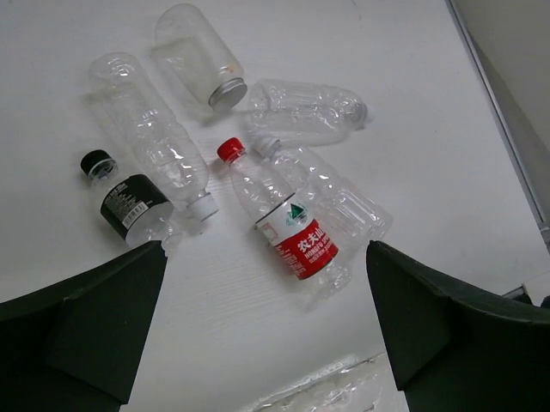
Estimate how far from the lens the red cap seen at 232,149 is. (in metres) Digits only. 0.410
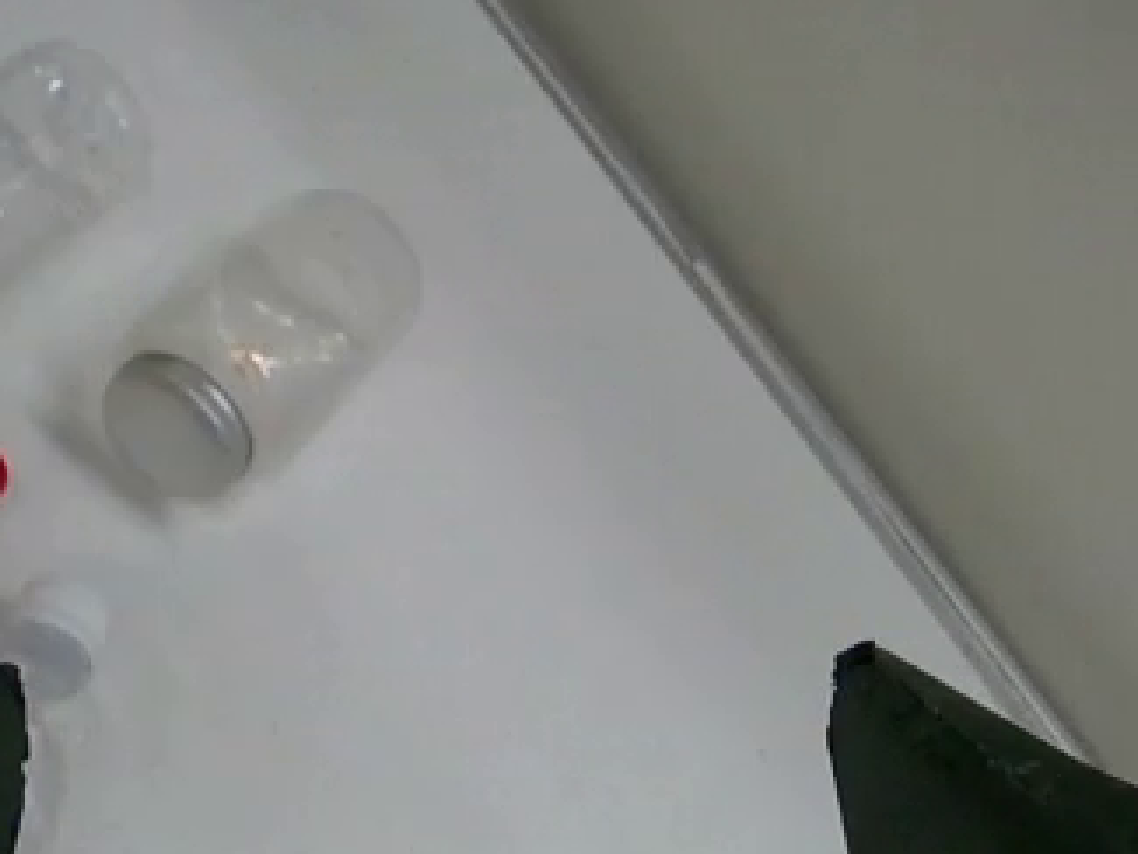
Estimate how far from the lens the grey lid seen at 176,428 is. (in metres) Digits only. 0.461
